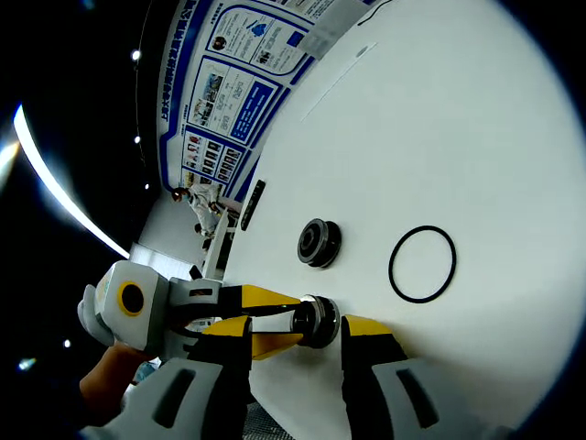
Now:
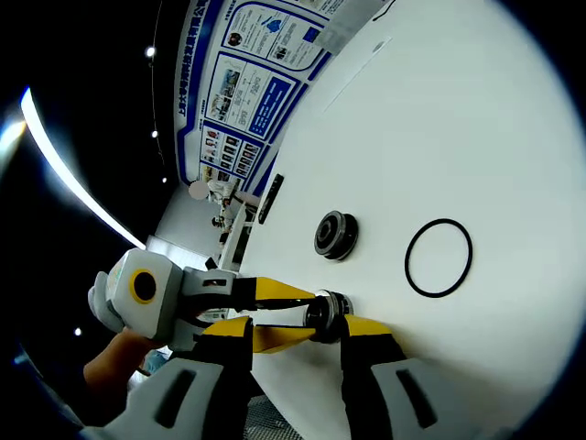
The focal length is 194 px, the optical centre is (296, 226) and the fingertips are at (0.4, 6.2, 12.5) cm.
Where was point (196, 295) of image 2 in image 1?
[183, 305]
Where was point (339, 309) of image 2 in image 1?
[325, 313]
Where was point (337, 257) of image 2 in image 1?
[321, 264]
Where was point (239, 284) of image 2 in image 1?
[225, 293]
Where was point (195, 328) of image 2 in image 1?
[184, 338]
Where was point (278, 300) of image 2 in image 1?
[264, 307]
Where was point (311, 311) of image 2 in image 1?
[298, 316]
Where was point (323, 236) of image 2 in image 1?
[306, 244]
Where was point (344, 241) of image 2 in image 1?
[327, 249]
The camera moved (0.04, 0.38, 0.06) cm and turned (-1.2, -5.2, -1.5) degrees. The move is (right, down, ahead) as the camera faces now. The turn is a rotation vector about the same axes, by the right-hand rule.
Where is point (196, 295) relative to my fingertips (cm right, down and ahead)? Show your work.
Match in image 1: (183, 305)
Lens distortion: too large to triangulate
Depth by eye ≈ 14.7 cm
Right of the camera ≈ -8.8 cm
Down from the camera ≈ 6.1 cm
From the fingertips = (right, down, depth) - fingertips = (-8.8, 6.1, 14.7) - (0.4, 6.2, 12.5) = (-9.2, -0.1, 2.2) cm
Between the fingers? no
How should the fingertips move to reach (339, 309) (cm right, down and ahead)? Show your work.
Match in image 1: (325, 313)
Lens distortion: small
Corrected for the turn = (325, 313) rotated by (1.2, 5.2, 1.5) degrees = (341, 311)
Shift in x = 341 - 339 = 2 px, too small to triangulate
Depth by eye ≈ 12.5 cm
Right of the camera ≈ 3.0 cm
Down from the camera ≈ 5.8 cm
From the fingertips = (right, down, depth) - fingertips = (3.0, 5.8, 12.5) - (0.4, 6.2, 12.5) = (2.6, -0.4, 0.0) cm
Between the fingers? maybe
